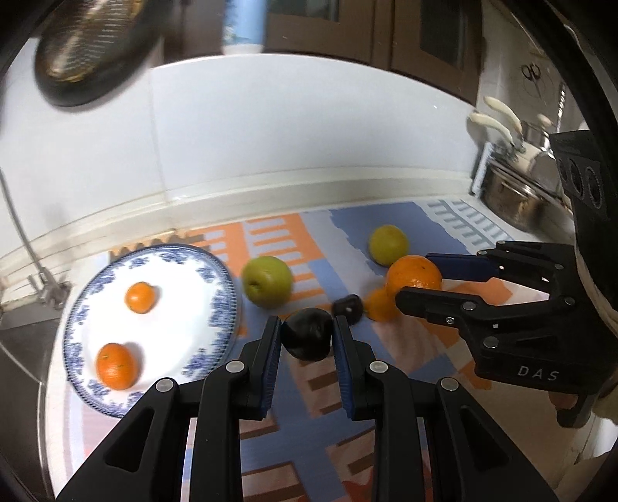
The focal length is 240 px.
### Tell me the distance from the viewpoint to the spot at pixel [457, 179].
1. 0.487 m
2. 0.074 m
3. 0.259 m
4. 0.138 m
1. 0.487 m

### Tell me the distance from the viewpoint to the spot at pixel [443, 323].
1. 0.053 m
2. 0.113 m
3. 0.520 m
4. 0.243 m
2. 0.113 m

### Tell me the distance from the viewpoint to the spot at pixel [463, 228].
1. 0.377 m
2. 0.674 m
1. 0.377 m

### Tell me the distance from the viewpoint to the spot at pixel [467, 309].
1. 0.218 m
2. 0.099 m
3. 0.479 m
2. 0.099 m

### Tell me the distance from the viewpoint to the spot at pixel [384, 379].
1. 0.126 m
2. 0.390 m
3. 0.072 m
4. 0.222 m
3. 0.072 m

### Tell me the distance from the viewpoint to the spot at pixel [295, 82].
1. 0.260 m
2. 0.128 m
1. 0.260 m

